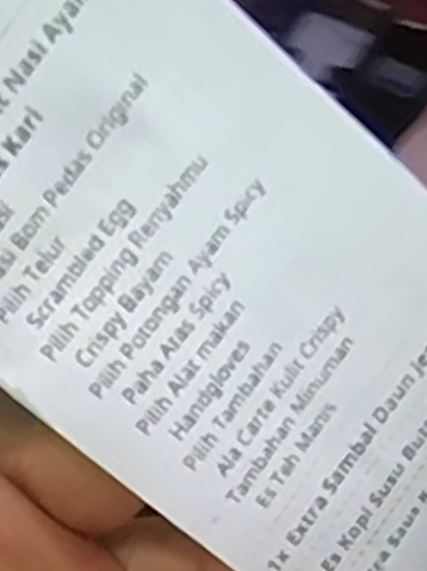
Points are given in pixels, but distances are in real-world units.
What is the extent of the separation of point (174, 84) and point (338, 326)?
0.121 ft

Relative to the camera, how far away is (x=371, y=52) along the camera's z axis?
0.919 m

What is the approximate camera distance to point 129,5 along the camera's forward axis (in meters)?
0.106

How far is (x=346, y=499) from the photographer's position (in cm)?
11.3

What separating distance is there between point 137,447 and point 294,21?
35.44 inches

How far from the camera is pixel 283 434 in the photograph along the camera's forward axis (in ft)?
0.360

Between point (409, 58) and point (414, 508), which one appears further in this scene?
point (409, 58)

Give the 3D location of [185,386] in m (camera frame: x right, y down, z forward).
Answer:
(-0.004, 0.013, 0.105)

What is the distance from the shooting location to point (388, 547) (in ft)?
0.386

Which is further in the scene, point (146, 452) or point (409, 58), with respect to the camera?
point (409, 58)

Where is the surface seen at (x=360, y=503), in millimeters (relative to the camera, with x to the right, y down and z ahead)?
(20, 30, 114)

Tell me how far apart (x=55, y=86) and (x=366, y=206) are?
42 millimetres

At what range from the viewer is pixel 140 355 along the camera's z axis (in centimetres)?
10.4

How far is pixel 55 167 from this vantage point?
0.343ft

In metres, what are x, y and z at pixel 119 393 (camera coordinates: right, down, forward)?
(-0.012, 0.013, 0.103)

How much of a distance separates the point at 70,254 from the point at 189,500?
34 millimetres

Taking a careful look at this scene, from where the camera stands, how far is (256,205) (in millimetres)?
109

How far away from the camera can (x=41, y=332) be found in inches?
4.06

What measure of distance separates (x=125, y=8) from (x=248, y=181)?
0.025 m

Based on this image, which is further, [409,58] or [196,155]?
[409,58]

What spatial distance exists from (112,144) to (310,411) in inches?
1.67
